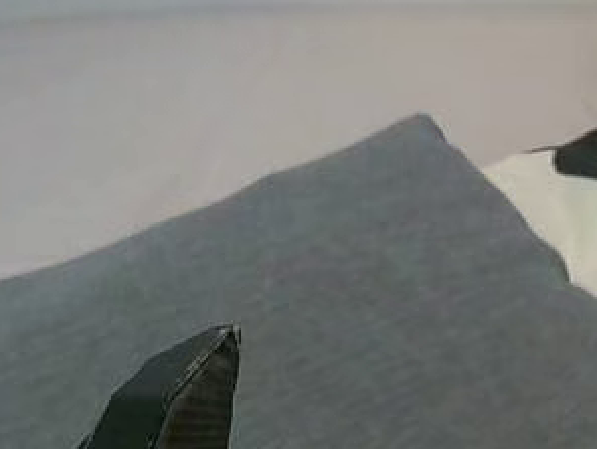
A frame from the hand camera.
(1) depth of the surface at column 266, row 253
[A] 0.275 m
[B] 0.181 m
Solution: A
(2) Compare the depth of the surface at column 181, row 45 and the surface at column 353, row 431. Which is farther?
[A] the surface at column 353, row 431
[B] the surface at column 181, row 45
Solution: B
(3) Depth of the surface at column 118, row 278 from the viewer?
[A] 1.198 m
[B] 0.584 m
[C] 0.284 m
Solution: C
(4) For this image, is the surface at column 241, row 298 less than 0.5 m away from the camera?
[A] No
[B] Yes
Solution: B
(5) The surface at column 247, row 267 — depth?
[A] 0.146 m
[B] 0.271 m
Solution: B
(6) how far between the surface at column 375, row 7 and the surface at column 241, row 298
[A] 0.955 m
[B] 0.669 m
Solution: B
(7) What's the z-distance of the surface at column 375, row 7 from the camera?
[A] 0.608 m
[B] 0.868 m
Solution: B
